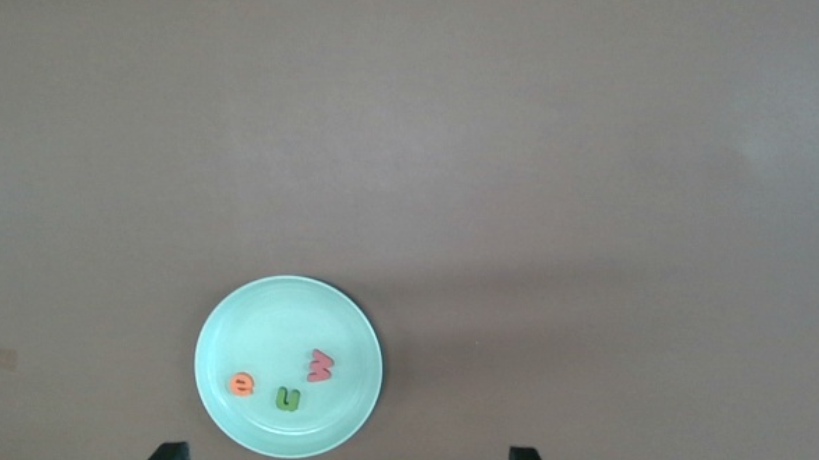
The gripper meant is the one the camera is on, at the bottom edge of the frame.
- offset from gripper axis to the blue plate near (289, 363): Left: 95 mm, down: 101 mm.
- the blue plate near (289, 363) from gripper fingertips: 442 mm.
